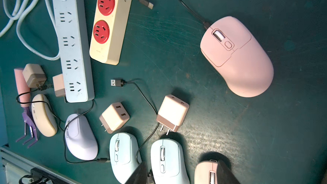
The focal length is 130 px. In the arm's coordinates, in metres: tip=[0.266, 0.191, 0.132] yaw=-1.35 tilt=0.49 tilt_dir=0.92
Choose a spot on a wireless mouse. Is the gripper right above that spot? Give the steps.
Wireless mouse: at (238, 56)
Spot straight below the gripper: (206, 125)
Gap right in the picture ≈ 0.041 m
Gap up in the picture ≈ 0.096 m
Picture right, in the arm's axes = (cos(yaw), sin(yaw)) = (cos(-1.35), sin(-1.35)) = (0.219, -0.976)
Picture up, in the arm's axes = (-sin(yaw), cos(yaw)) = (0.976, 0.219)
Move = gap right · picture right + gap up · picture up = 0.041 · (0.219, -0.976) + 0.096 · (0.976, 0.219) = (0.103, -0.019) m
New position = tip + move = (0.266, 0.191) + (0.103, -0.019) = (0.369, 0.172) m
Distance to move = √(0.103² + (-0.019)²) = 0.105 m
Lined up (within 0.02 m)? 0.105 ≥ 0.02, so no
